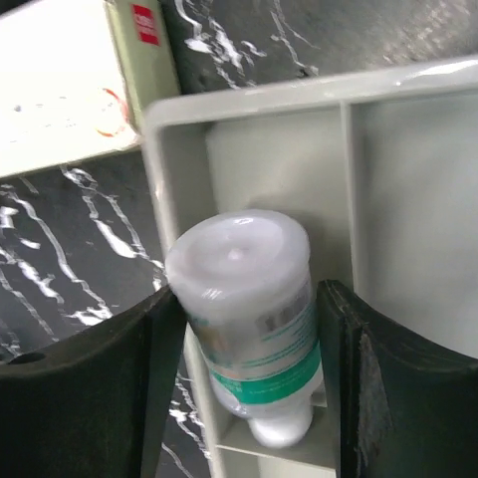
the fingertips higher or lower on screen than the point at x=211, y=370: higher
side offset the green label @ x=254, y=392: right 0.1 cm
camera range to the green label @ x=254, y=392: 13.2 cm
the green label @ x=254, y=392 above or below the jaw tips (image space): below
